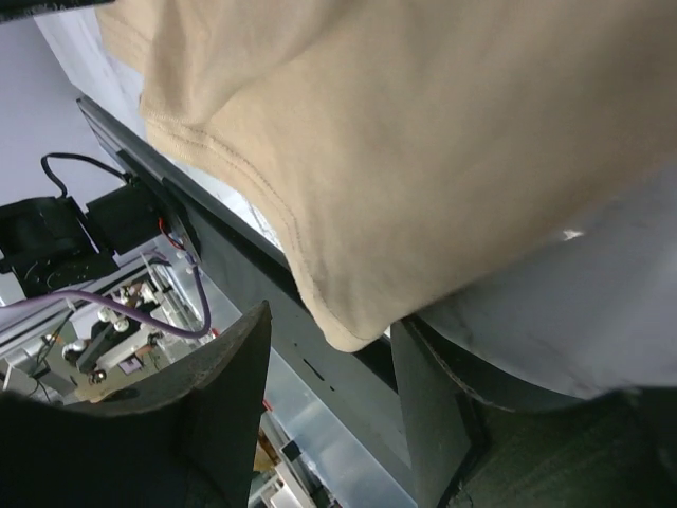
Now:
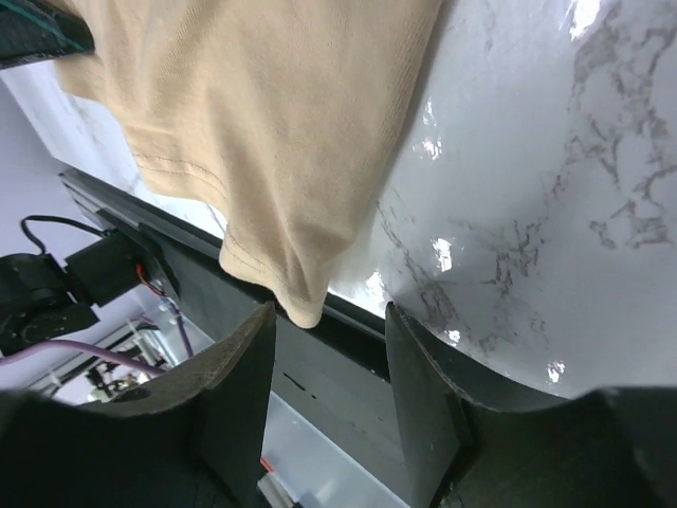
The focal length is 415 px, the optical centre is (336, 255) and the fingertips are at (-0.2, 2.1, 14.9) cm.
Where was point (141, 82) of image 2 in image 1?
[192, 91]
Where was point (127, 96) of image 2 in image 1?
[174, 105]
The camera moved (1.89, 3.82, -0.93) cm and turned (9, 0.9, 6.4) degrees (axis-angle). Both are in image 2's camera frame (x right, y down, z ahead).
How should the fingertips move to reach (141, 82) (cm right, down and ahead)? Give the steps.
Same point in image 1: (192, 91)
Lens distortion: small
Without the rotation = (192, 91) rotated by (-9, -0.9, -6.4) degrees = (178, 178)
Shift in y = 178 - 82 = 96 px
Pixels from centre = 178 - 255 = -77 px
Depth = (focal length * move down - pixels from centre * move ahead) / shift = (415 * 3.82 - (-77) * (-0.93)) / 96 = (1585.3 - 71.61) / 96 = 1513.69 / 96 = 15.8 cm
Right of the camera = (x - centre x) * depth / focal length = (141 - 336) * 15.8 / 415 = -7.4 cm
Down from the camera = (y - centre y) * depth / focal length = (82 - 255) * 15.8 / 415 = -6.6 cm
Offset = (right, down, depth) - fingertips = (-7.4, -6.6, 15.8) - (-0.2, 2.1, 14.9) = (-7.2, -8.7, 0.9) cm
Between the fingers? no
